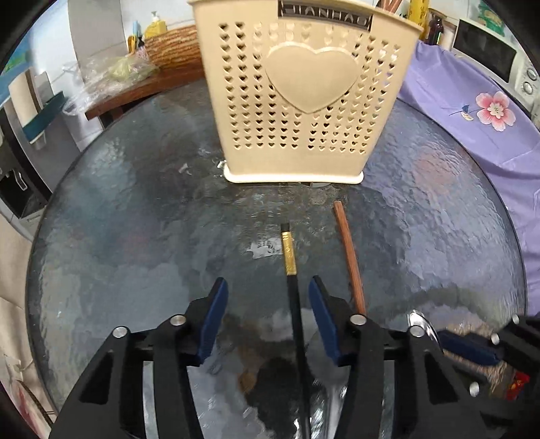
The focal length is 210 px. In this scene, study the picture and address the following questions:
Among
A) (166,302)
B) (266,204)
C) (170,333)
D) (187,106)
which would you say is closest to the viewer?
(170,333)

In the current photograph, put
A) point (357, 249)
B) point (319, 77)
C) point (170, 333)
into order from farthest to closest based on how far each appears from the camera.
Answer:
1. point (357, 249)
2. point (319, 77)
3. point (170, 333)

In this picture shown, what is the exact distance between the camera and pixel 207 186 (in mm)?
182

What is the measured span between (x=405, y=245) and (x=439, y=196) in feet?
0.349

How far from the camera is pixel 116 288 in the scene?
12.8 centimetres

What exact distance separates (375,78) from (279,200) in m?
0.123

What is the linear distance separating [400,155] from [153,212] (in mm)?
291

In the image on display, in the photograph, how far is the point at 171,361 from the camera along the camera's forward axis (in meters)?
0.053

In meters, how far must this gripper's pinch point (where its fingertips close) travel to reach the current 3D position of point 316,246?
0.045

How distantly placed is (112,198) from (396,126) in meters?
0.416

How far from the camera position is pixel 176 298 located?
0.421 feet

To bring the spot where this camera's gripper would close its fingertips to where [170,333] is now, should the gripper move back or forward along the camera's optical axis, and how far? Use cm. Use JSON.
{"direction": "back", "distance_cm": 6.4}

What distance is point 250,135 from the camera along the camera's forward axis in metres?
0.143

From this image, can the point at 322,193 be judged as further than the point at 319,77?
Yes

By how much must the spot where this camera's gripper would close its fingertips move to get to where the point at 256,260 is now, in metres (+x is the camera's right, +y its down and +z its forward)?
(-0.009, -0.011, 0.014)

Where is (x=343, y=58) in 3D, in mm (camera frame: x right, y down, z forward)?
(43, -99, 85)

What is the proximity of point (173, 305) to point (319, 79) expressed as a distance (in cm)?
17.5

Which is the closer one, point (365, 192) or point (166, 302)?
point (166, 302)

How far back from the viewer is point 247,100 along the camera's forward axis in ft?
0.378

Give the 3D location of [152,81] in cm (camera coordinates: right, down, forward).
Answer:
(-33.1, -41.0, 40.5)

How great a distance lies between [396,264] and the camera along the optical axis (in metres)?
0.142

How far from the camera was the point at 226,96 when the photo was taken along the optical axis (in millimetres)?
112

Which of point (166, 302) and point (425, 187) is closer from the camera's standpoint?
point (166, 302)

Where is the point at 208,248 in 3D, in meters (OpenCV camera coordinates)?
(-0.046, 0.016, 0.149)

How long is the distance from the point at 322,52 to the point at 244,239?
13.8 cm

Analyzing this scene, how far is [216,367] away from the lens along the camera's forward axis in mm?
105

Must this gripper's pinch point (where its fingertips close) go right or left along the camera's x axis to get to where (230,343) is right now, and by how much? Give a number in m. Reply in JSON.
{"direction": "left", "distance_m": 0.024}
